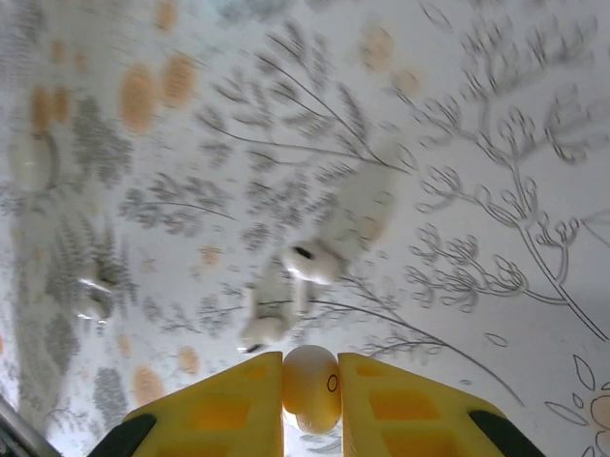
Looking at this photo, is point x=539, y=309 farther from the camera than point x=256, y=26? (yes/no)
no
Please tell me whether point x=138, y=317 or point x=61, y=409 is farther from the camera.
point x=61, y=409
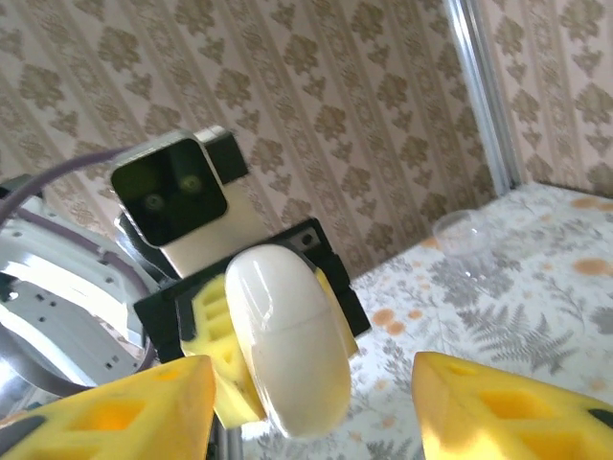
Looking at this photo, is point x=511, y=125 farther from the camera than point x=543, y=420? (yes/no)
yes
Please tell me whether point x=425, y=123 or point x=390, y=423 is farther from the camera.
point x=425, y=123
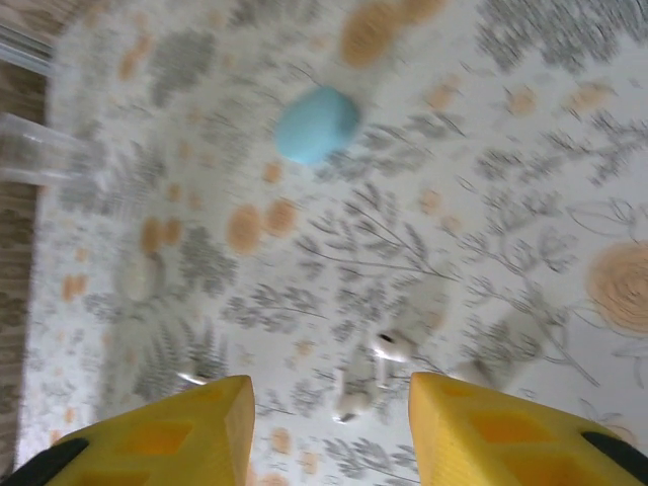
Looking at this photo, is point x=560, y=326 farther from the camera than point x=367, y=439? (yes/no)
no
Please tell me whether point x=239, y=164 or point x=48, y=425 is farther from the camera.
point x=48, y=425
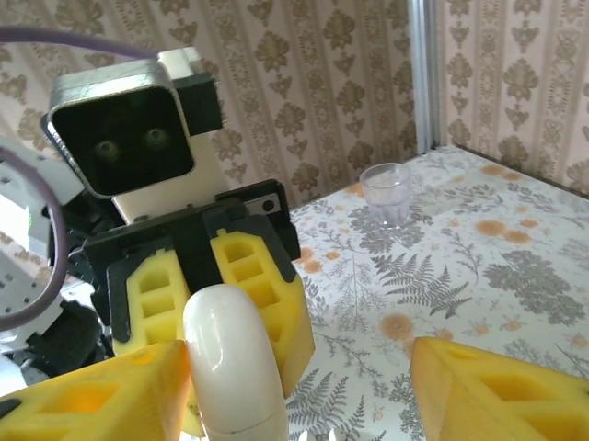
Looking at this photo, is point x=168, y=375 farther from the camera than point x=564, y=245? (yes/no)
no
Please tell me whether point x=430, y=80 or point x=195, y=422 is farther from the camera.
point x=430, y=80
